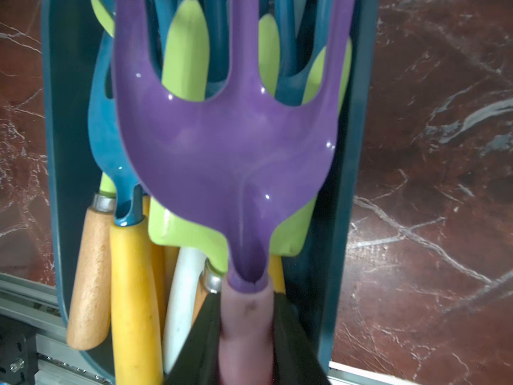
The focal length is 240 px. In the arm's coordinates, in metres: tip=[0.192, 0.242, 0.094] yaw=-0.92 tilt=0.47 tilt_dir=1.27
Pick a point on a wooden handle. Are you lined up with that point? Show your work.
Wooden handle: pixel (90, 305)
Spot straight below the gripper: (245, 304)
Offset right in the image ≈ -0.099 m
Offset up in the image ≈ -0.029 m
Image right, in the arm's axes = (cos(yaw), sin(yaw)) = (cos(-0.92), sin(-0.92)) = (0.606, -0.796)
Image up, in the arm's axes = (-sin(yaw), cos(yaw)) = (0.796, 0.606)
Move = offset right * image right + offset up * image up = -0.099 * (0.606, -0.796) + (-0.029) * (0.796, 0.606) = (-0.083, 0.061) m
New position = tip + move = (0.192, 0.242) + (-0.083, 0.061) = (0.109, 0.303) m
Distance to move = sqrt((-0.083)^2 + 0.061^2) = 0.103 m
Lined up (within 0.02 m)? 0.103 >= 0.02, so no
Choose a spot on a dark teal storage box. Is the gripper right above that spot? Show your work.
Dark teal storage box: pixel (70, 28)
Spot straight below the gripper: (245, 304)
Offset right in the image ≈ -0.111 m
Offset up in the image ≈ 0.121 m
Image right, in the arm's axes = (cos(yaw), sin(yaw)) = (cos(-0.92), sin(-0.92)) = (0.606, -0.796)
Image up, in the arm's axes = (-sin(yaw), cos(yaw)) = (0.796, 0.606)
Move = offset right * image right + offset up * image up = -0.111 * (0.606, -0.796) + 0.121 * (0.796, 0.606) = (0.029, 0.162) m
New position = tip + move = (0.192, 0.242) + (0.029, 0.162) = (0.221, 0.404) m
Distance to move = sqrt(0.029^2 + 0.162^2) = 0.165 m
Lined up (within 0.02 m)? 0.165 >= 0.02, so no
